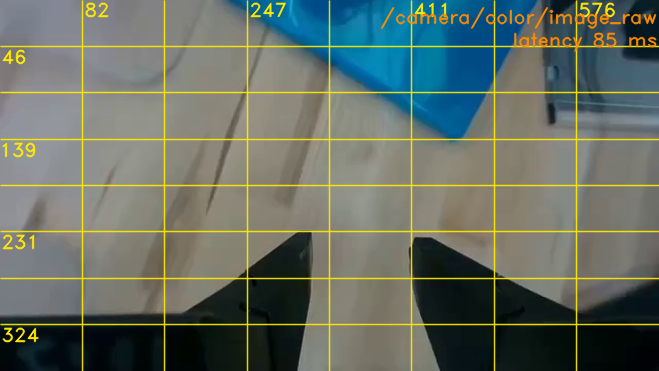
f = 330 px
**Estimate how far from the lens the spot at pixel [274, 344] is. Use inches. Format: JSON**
{"result_in": 2.5}

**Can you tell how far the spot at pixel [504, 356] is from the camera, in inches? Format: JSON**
{"result_in": 2.3}

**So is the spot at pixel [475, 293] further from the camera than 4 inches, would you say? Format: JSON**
{"result": false}

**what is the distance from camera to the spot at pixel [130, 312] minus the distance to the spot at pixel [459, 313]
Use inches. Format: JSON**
{"result_in": 5.2}

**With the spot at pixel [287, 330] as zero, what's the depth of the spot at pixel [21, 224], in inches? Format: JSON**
{"result_in": 5.2}

